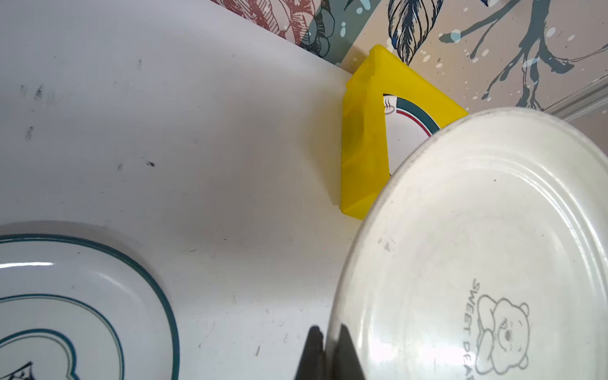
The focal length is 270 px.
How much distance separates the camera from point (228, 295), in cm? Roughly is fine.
Somewhere near 26 centimeters.

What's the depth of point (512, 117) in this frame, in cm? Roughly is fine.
Its depth is about 11 centimeters.

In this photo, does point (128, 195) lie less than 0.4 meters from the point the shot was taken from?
yes

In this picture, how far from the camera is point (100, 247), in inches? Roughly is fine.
Around 8 inches.

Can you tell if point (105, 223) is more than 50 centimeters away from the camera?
no

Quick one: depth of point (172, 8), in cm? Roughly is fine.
About 35 centimeters from the camera.

